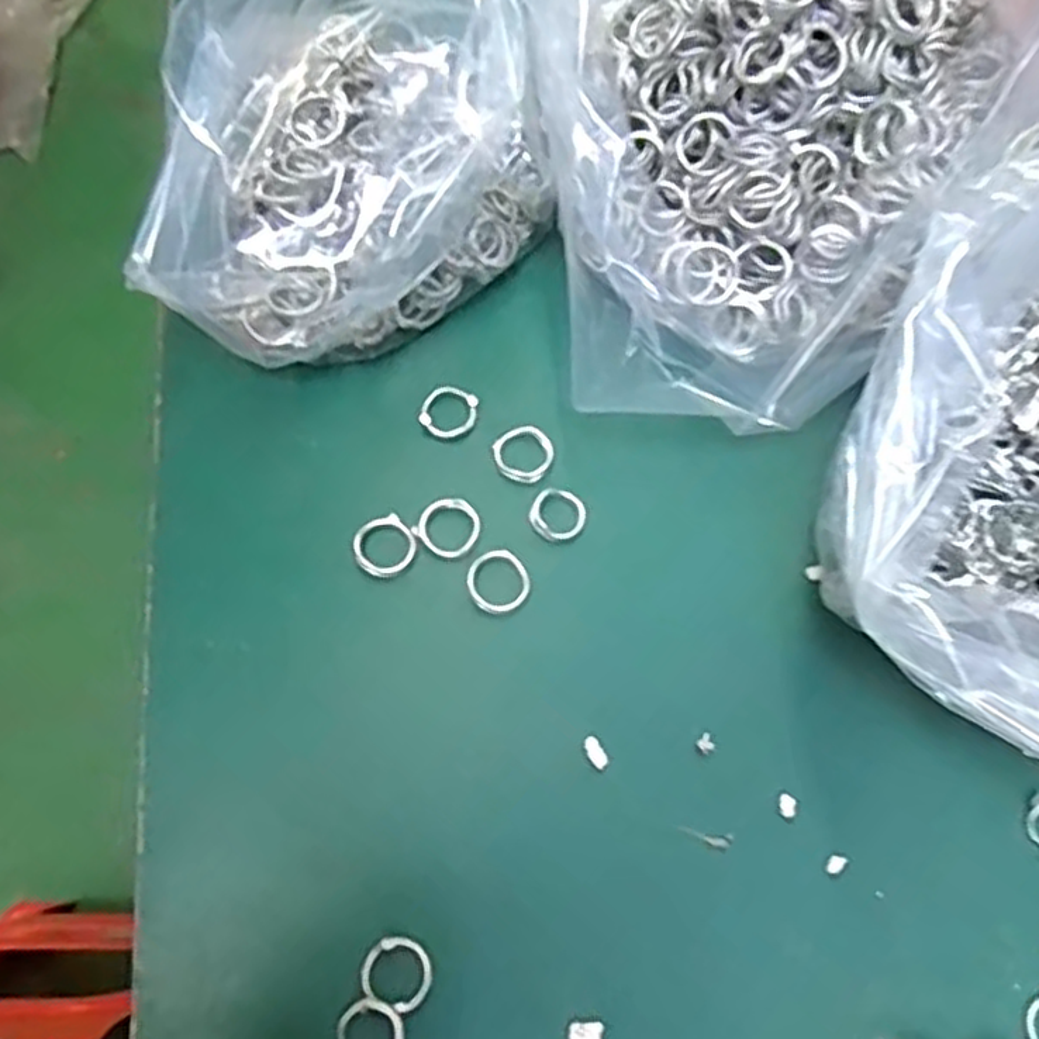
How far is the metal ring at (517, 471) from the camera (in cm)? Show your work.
Endpoints: (492, 455), (554, 455)
Physical size ≈ 2.4 cm
Size in the image = 554 - 492 = 62 px
Focal length ≈ 900 px
Depth = focal length * physical size / size in the image = 900 * 2.4 / 62 = 34.8 cm
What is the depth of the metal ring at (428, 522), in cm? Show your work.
Endpoints: (414, 529), (481, 529)
Physical size ≈ 2.4 cm
Size in the image = 481 - 414 = 67 px
Depth = focal length * physical size / size in the image = 900 * 2.4 / 67 = 32.2 cm
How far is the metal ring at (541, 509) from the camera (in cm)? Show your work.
Endpoints: (528, 515), (587, 515)
Physical size ≈ 2.2 cm
Size in the image = 587 - 528 = 59 px
Depth = focal length * physical size / size in the image = 900 * 2.2 / 59 = 33.6 cm
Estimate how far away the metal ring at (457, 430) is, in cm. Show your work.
Endpoints: (417, 415), (477, 415)
Physical size ≈ 2.3 cm
Size in the image = 477 - 417 = 60 px
Depth = focal length * physical size / size in the image = 900 * 2.3 / 60 = 34.5 cm
